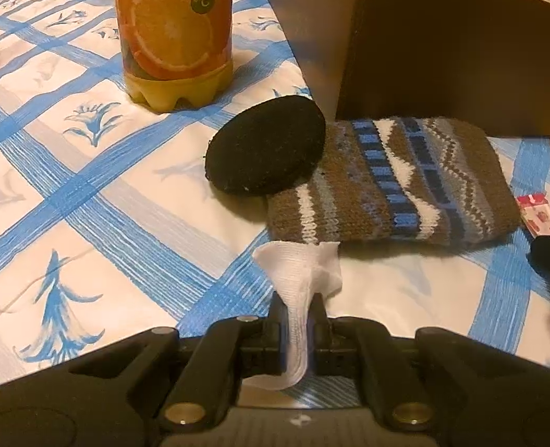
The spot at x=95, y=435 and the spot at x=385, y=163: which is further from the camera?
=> the spot at x=385, y=163
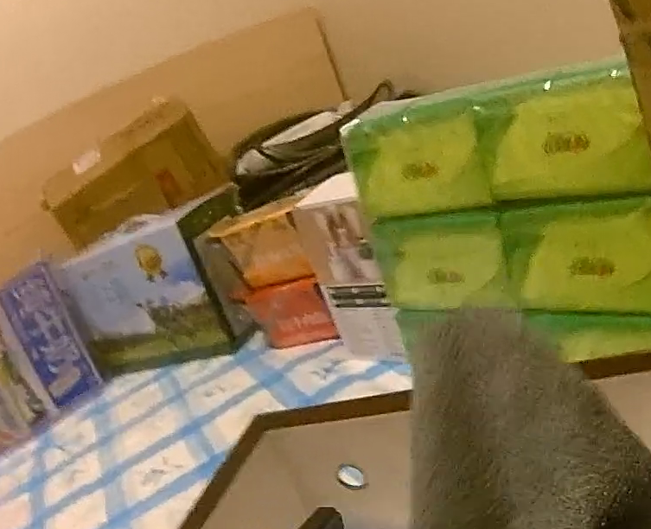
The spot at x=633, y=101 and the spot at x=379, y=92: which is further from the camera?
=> the spot at x=379, y=92
